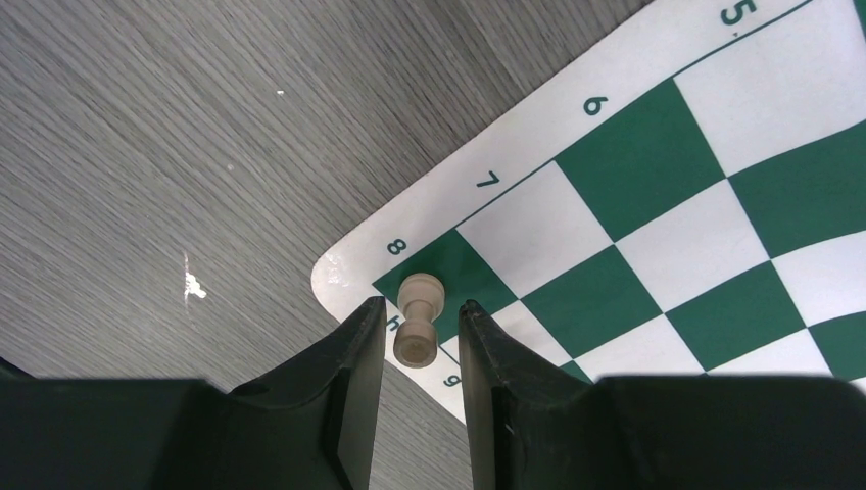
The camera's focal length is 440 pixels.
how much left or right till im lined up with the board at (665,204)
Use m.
0.077 m right
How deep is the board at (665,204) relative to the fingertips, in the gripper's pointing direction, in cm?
1.6 cm
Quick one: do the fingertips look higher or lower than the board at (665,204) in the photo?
lower
